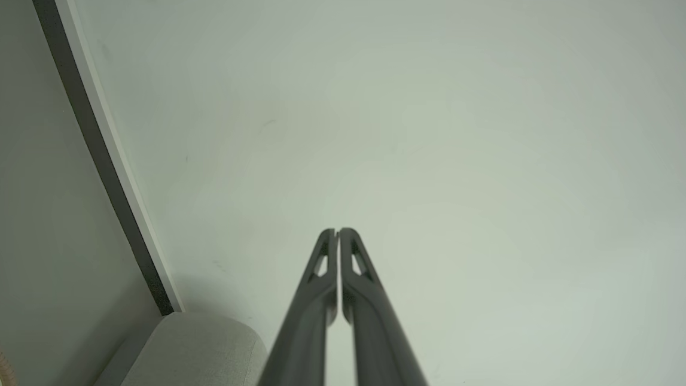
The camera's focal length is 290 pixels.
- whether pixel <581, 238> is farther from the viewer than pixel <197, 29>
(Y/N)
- Y
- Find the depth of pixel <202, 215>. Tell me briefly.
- It's about 63.7 centimetres away.
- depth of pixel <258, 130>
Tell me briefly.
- Roughly 55.4 centimetres from the viewpoint.
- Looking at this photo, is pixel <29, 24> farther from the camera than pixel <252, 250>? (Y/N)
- N
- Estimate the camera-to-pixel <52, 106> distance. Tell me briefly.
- Maybe 47.7 centimetres.
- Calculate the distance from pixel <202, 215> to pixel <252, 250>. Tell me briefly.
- Estimated: 13.8 centimetres.
